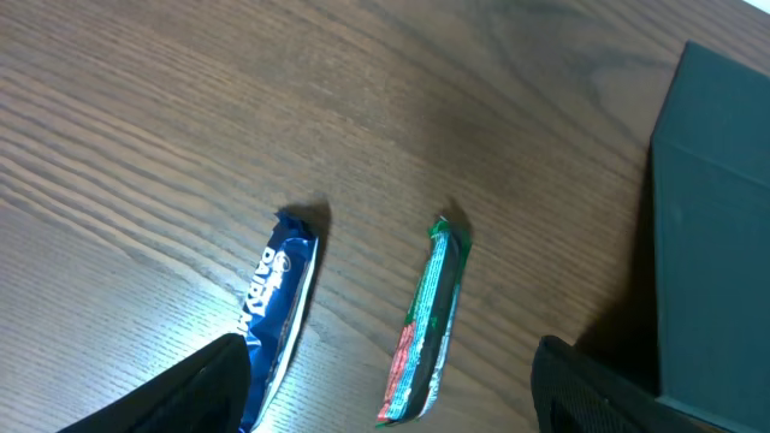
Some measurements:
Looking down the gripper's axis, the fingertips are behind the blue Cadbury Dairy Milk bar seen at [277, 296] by 12.2 cm.
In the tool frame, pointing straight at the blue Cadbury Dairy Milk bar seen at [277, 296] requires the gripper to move down.
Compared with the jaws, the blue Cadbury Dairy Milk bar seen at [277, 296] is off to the left.
